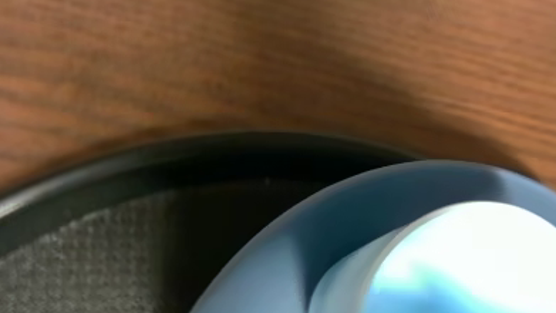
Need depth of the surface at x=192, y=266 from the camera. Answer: Depth: 182 millimeters.
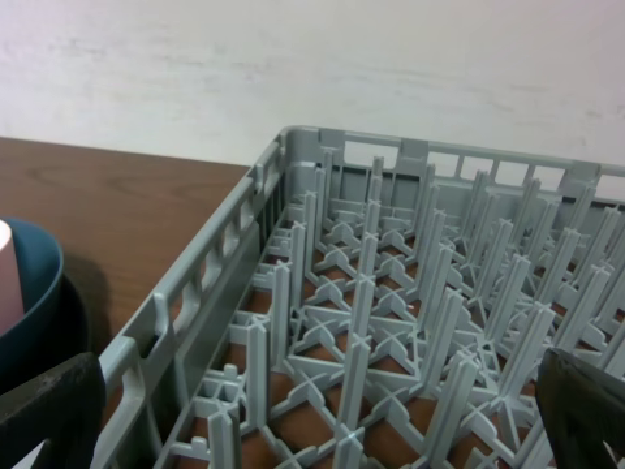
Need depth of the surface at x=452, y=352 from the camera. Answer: Depth: 330 millimeters.
